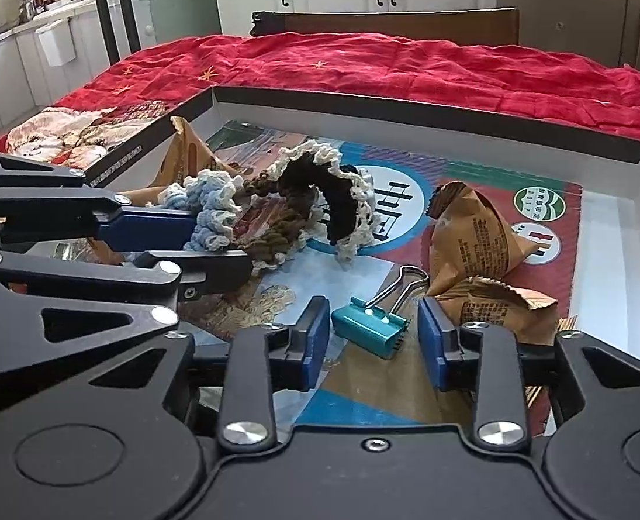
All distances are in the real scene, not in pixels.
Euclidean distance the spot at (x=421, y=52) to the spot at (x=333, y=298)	13.3 in
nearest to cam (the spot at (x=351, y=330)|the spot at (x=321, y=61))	the spot at (x=351, y=330)
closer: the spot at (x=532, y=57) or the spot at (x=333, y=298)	the spot at (x=333, y=298)
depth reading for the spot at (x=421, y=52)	16.3 in
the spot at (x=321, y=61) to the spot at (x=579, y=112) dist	10.4 in
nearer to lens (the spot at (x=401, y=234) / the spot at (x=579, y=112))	the spot at (x=401, y=234)
